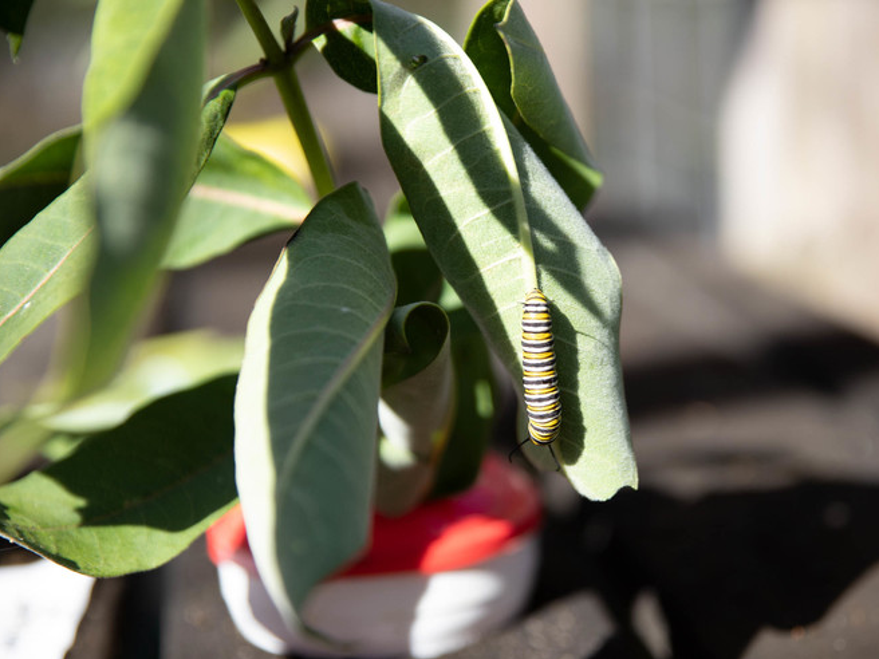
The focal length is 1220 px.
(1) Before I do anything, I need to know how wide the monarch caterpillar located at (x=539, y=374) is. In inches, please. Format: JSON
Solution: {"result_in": 0.3}
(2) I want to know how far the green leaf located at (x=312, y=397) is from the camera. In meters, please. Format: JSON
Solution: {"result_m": 0.253}
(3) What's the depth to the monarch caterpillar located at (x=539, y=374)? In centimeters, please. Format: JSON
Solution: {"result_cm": 28.0}
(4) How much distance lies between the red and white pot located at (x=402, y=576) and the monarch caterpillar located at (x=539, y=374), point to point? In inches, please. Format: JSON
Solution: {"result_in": 4.0}
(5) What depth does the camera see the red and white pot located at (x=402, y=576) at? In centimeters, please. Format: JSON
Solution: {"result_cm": 35.1}
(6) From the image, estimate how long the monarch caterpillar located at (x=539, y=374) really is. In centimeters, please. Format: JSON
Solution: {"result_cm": 4.2}
